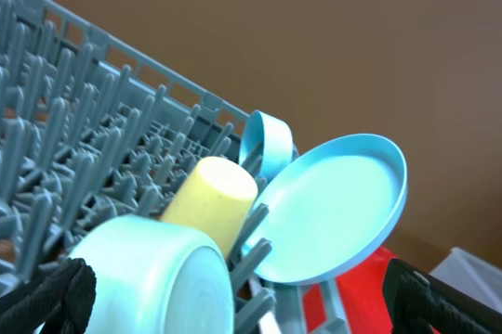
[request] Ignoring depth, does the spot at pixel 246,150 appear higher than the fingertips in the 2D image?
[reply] yes
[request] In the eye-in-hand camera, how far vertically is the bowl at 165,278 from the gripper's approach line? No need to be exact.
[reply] 3 cm down
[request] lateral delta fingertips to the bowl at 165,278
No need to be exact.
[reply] 3 cm to the left
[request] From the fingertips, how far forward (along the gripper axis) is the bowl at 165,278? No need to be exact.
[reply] 3 cm
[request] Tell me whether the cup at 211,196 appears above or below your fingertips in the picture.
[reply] above
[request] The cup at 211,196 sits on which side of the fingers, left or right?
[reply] left
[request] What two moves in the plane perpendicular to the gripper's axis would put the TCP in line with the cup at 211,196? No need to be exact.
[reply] 2 cm to the left; 5 cm down
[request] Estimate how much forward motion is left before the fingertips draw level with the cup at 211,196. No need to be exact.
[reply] 13 cm
